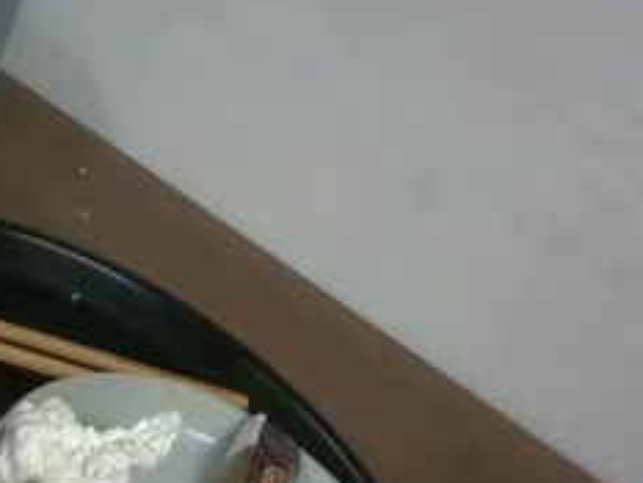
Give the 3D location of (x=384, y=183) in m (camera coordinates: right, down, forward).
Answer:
(0.040, -0.040, 0.639)

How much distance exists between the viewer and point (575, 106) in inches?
23.68

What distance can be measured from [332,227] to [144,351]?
22.9 centimetres

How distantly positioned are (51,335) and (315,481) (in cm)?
14.1

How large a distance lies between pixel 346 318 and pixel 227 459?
0.259 m

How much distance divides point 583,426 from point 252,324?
23.8cm

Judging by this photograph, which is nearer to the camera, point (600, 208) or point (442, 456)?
point (442, 456)

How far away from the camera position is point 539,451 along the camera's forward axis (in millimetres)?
634

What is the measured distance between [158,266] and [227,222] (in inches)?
5.01

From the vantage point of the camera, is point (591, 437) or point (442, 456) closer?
point (442, 456)

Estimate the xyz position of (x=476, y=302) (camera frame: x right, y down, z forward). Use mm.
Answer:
(98, 40, 642)

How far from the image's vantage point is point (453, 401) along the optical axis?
0.627m

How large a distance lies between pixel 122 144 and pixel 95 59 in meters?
0.069

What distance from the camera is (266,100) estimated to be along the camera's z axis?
2.114 feet

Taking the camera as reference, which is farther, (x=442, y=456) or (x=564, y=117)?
(x=564, y=117)

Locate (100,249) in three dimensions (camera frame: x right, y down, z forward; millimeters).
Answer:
(-132, 5, 526)

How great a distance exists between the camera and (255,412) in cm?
46.0

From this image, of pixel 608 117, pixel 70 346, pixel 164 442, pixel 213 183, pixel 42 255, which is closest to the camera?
pixel 164 442

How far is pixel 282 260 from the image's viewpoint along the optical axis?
66.7cm

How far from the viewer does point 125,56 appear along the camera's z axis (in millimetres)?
661

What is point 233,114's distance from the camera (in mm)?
653

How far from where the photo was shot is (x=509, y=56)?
603mm

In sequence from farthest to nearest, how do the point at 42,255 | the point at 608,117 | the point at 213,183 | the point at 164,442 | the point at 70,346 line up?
the point at 213,183
the point at 608,117
the point at 42,255
the point at 70,346
the point at 164,442
